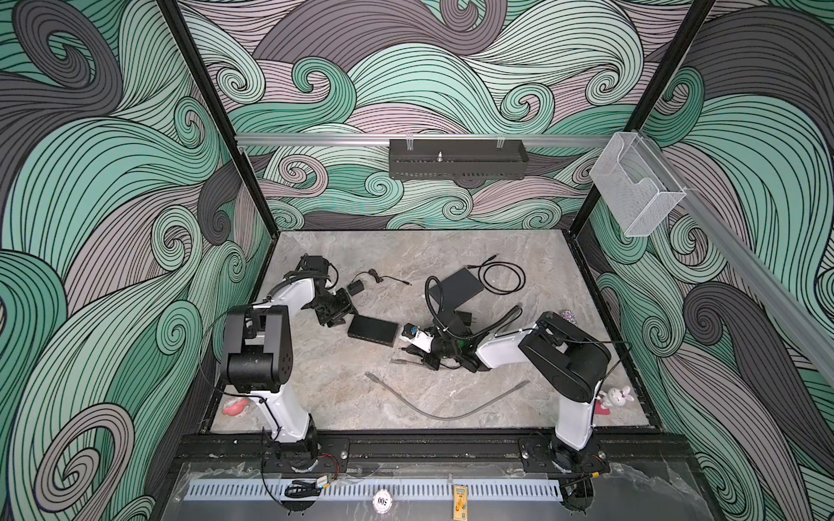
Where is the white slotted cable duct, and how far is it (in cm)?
(539, 487), 71.2 cm
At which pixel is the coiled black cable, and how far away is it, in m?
(483, 268), 1.132 m
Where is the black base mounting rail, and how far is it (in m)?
(190, 449), 0.767 m
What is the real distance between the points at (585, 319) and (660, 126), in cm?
58.8
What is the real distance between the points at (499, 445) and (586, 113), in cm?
95.9
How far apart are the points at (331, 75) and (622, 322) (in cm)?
115.6
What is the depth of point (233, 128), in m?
0.965
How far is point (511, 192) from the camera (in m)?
1.165
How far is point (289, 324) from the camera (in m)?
0.527
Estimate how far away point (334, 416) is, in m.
0.809
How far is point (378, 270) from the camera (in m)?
1.128
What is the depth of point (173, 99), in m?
0.760
